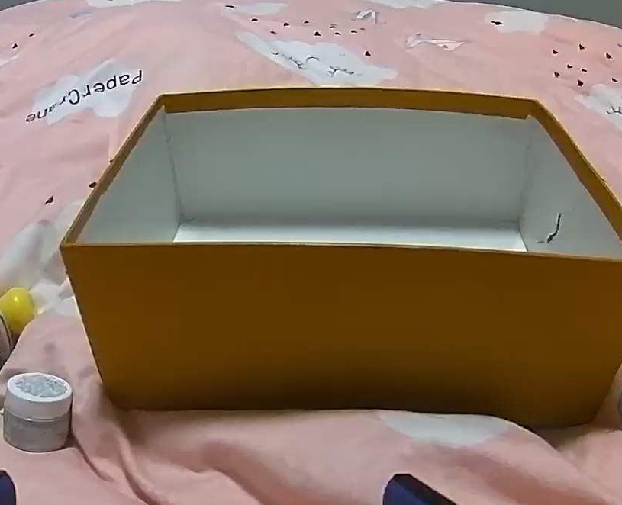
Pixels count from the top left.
### Can you tell if point 486,169 is closer to the camera than point 87,129? (Y/N)
Y

### Is point 334,170 located more distant from the camera compared to point 399,284? (Y/N)
Y

### Guess how far point 303,366 is from the lens. Tell me briefly.
Close to 0.286 m.

### Depth reading at point 217,227? Tell me briefly.
0.471 m from the camera.

### how far away is point 87,129 from point 173,179
Tell me briefly.
approx 0.267 m

### the camera and point 173,179 less than 0.2 m apart? (Y/N)
N

